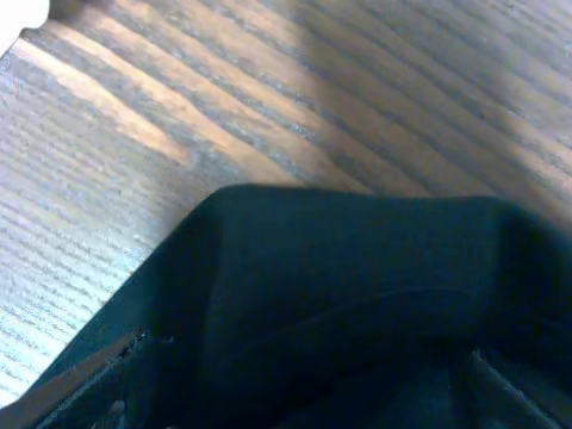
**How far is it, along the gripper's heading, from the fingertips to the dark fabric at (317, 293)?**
Around 22 millimetres forward.

